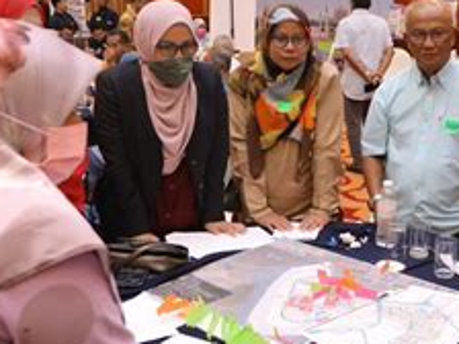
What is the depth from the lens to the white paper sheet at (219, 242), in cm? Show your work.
Opposite edges: (168, 243), (273, 236)
Real span across the line of sight: about 34.6 cm
Apparent span = sqrt((273 - 168)^2 + (243 - 236)^2) = 105 px
Focal length: about 610 px
Depth = focal length * real span / apparent span = 610 * 34.6 / 105 = 201.0 cm
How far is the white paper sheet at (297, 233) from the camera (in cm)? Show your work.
Opposite edges: (271, 230), (318, 235)
Real span across the line of sight: about 16.0 cm
Apparent span = sqrt((318 - 271)^2 + (235 - 230)^2) = 47 px
Depth = focal length * real span / apparent span = 610 * 16.0 / 47 = 207.7 cm
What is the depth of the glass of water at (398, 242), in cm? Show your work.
Opposite edges: (403, 225), (395, 260)
Real span across the line of sight: about 11.3 cm
Apparent span = sqrt((403 - 395)^2 + (260 - 225)^2) = 36 px
Depth = focal length * real span / apparent span = 610 * 11.3 / 36 = 191.5 cm
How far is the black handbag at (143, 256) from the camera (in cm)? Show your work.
Opposite edges: (109, 255), (189, 257)
Real span across the line of sight: about 23.1 cm
Apparent span = sqrt((189 - 109)^2 + (257 - 255)^2) = 80 px
Depth = focal length * real span / apparent span = 610 * 23.1 / 80 = 176.1 cm
